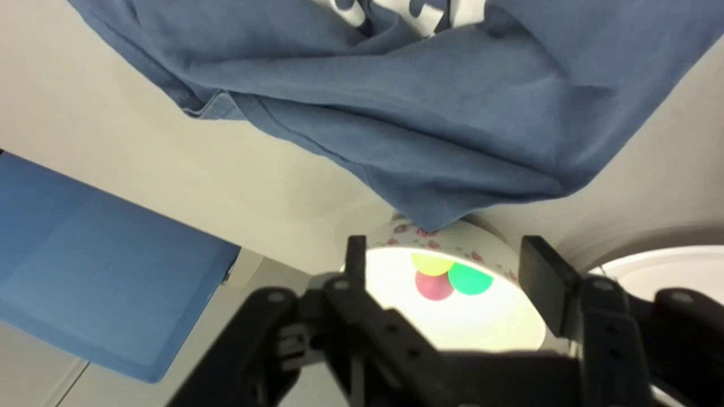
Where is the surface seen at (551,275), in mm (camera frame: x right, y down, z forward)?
(61, 23, 136)

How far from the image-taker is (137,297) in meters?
0.79

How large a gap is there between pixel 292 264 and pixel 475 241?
0.917 feet

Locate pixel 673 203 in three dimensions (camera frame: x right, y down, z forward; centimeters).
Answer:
(21.9, -0.1, 29.4)

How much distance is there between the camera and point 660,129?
0.26 meters

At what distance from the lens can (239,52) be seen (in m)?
0.31

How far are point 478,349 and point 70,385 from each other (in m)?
1.49

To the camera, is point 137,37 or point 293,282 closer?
point 137,37

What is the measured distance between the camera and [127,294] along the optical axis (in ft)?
2.59

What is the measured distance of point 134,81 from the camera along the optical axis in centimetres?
37.3

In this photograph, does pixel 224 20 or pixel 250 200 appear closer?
pixel 224 20

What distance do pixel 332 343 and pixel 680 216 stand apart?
30.1 cm

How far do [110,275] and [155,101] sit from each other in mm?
552

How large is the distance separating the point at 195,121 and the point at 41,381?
1464 millimetres

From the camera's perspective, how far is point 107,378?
4.550 feet

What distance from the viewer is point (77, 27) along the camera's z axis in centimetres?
34.7

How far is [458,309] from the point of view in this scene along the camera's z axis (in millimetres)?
437

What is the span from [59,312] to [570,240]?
874mm

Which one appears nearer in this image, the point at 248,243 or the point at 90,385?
the point at 248,243

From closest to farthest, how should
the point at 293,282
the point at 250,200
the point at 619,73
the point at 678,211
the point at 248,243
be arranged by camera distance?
the point at 619,73, the point at 678,211, the point at 250,200, the point at 248,243, the point at 293,282

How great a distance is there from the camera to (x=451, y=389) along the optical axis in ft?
0.24

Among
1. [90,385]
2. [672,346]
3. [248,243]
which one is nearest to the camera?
[672,346]

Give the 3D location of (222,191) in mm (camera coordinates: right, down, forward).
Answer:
(-157, -15, 459)
